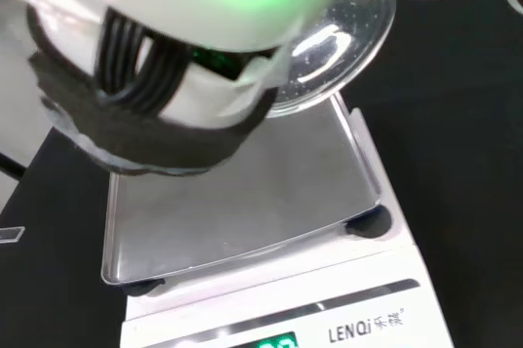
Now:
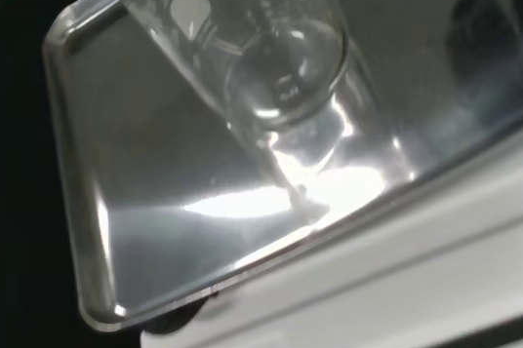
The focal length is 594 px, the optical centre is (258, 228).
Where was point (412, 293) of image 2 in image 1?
[258, 295]
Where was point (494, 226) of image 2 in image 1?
[297, 272]
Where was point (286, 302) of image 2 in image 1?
[202, 295]
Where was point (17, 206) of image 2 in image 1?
[47, 247]
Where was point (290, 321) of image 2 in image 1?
[202, 303]
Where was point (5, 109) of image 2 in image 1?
[49, 188]
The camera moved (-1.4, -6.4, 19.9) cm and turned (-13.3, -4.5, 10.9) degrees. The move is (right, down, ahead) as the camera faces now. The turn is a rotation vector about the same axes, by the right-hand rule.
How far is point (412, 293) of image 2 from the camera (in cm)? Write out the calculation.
Match in image 1: (258, 295)
Lens distortion: small
Corrected for the turn = (258, 295) rotated by (13.3, 4.5, -10.9) degrees = (304, 152)
Parallax in y = 152 - 293 = -141 px
Pixels from centre = 152 - 228 = -76 px
Depth = (focal length * move down - pixels from centre * move ahead) / parallax = (594 * (-6.4) - (-76) * 19.9) / (-141) = (-3801.6 - (-1512.4)) / (-141) = -2289.2 / (-141) = 16.2 cm
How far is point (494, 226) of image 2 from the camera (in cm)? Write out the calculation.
Match in image 1: (297, 272)
Lens distortion: small
Corrected for the turn = (297, 272) rotated by (13.3, 4.5, -10.9) degrees = (339, 121)
Parallax in x = 339 - 494 = -155 px
Pixels from centre = 339 - 258 = 81 px
Depth = (focal length * move right - pixels from centre * move ahead) / parallax = (594 * (-1.4) - 81 * 19.9) / (-155) = (-831.6 - 1611.9) / (-155) = -2443.5 / (-155) = 15.8 cm
